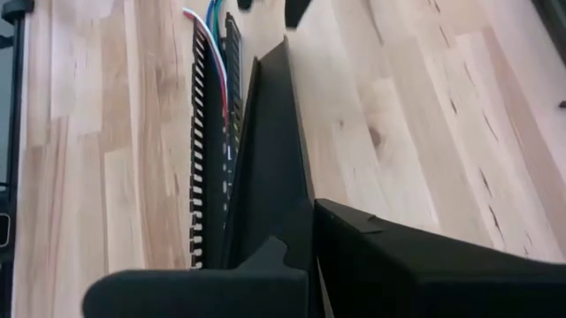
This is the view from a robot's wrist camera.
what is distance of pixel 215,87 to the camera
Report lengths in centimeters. approx. 38.6 centimeters
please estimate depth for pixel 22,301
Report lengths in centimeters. approx. 36.7 centimeters
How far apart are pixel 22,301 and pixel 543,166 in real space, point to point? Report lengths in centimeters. approx. 64.3 centimeters
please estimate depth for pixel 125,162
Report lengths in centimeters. approx. 38.9 centimeters
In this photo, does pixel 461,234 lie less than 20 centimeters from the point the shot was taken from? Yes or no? no
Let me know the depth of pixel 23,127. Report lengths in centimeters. approx. 43.3 centimeters
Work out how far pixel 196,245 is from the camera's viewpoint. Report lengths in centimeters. approx. 31.6 centimeters
